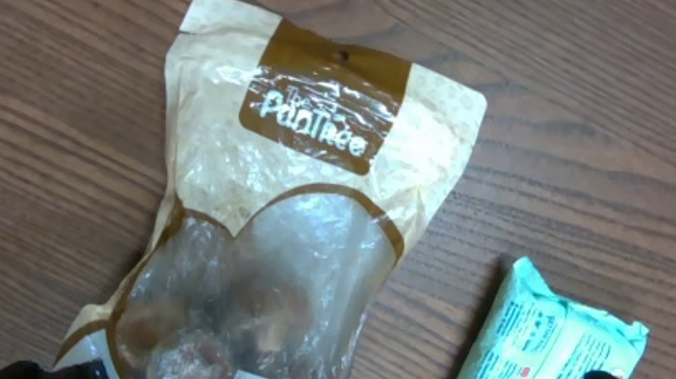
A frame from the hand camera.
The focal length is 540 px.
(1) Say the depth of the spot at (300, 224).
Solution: 0.25 metres
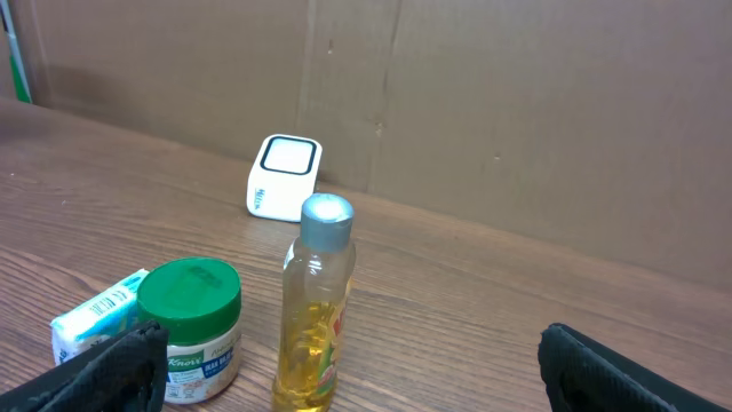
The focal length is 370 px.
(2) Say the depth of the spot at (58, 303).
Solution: 0.33 metres
